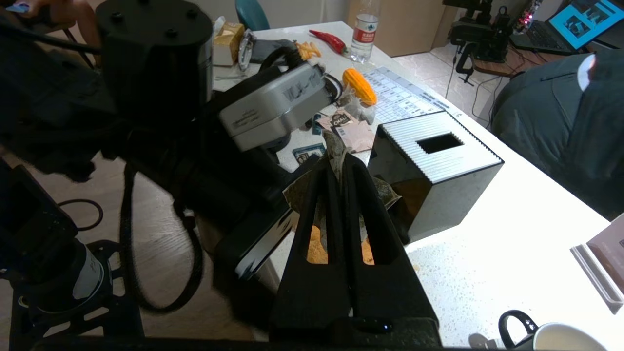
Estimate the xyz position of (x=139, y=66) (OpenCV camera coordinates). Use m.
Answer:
(-0.097, -0.062, 0.175)

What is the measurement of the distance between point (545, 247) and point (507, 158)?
0.228 m

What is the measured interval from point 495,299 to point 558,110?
21.97 inches

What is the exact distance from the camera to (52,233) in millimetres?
379

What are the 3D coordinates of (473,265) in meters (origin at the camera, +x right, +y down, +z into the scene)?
(0.258, 0.143, 0.494)

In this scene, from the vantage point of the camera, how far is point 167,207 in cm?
154.7

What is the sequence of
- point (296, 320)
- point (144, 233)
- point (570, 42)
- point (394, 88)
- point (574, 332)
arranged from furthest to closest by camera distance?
point (144, 233), point (570, 42), point (394, 88), point (574, 332), point (296, 320)

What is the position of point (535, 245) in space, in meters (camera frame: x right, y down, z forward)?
(0.383, 0.119, 0.526)

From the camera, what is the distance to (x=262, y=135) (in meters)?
0.170

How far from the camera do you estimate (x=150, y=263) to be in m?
1.347

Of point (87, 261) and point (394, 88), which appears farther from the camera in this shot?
point (394, 88)

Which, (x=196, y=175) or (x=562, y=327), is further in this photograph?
(x=562, y=327)

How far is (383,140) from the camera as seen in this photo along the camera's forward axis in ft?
1.582

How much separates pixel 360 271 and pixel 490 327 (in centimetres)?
46.3

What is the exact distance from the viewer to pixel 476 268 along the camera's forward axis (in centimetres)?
49.0

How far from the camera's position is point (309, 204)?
0.347ft

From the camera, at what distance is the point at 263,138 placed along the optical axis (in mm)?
171

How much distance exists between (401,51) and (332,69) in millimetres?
1461

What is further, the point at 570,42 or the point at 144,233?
the point at 144,233

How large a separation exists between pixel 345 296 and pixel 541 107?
91.3 centimetres

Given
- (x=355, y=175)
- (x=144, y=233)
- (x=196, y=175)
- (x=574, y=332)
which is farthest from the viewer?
(x=144, y=233)

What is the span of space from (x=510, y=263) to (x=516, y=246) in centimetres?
4.0

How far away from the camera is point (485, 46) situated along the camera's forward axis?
3.334 feet
